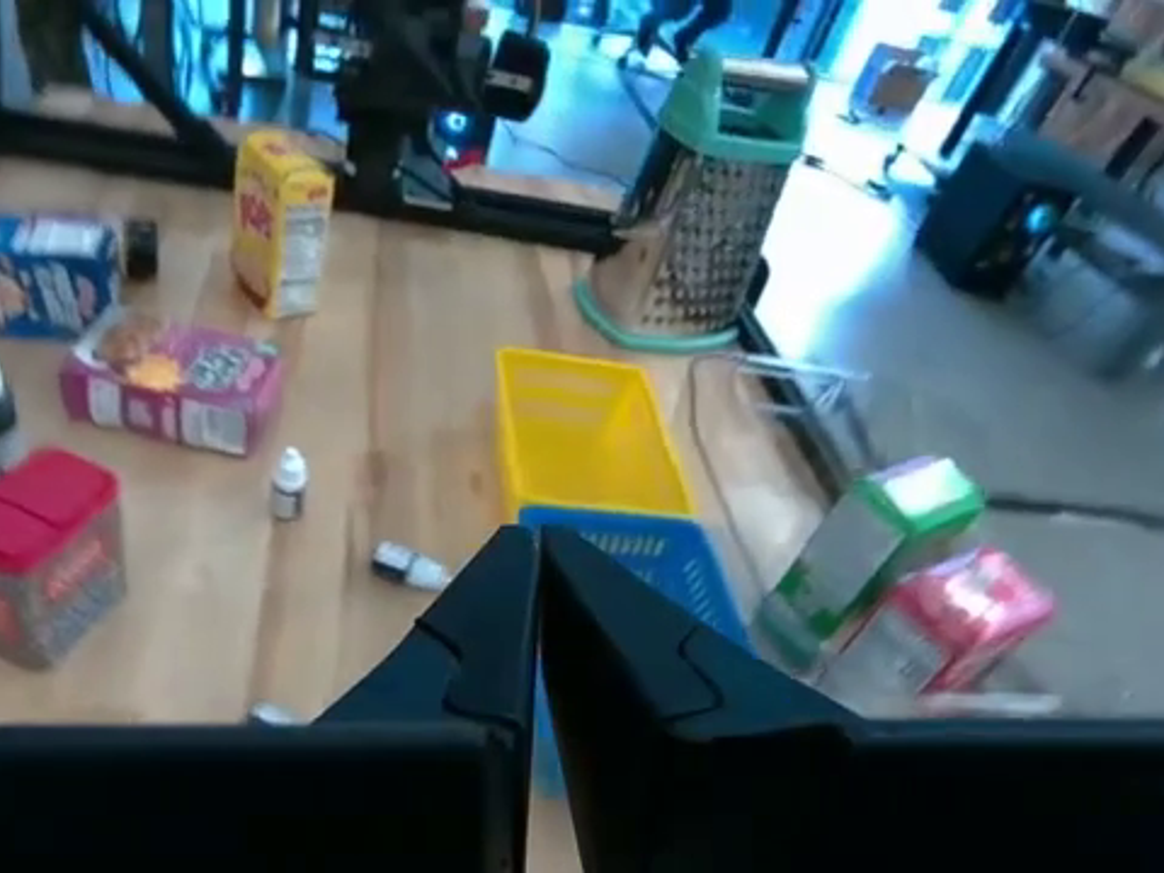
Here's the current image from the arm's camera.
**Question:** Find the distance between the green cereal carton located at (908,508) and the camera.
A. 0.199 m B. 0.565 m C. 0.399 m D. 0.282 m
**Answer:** C. 0.399 m

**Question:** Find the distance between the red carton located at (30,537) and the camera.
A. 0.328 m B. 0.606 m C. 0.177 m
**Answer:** A. 0.328 m

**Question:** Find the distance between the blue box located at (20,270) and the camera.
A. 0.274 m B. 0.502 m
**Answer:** B. 0.502 m

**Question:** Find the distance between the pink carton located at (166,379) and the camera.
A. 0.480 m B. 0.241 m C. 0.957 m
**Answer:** A. 0.480 m

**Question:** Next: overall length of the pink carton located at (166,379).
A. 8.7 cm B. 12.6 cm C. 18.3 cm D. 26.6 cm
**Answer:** B. 12.6 cm

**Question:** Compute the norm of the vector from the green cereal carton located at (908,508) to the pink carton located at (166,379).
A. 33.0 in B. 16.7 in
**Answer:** B. 16.7 in

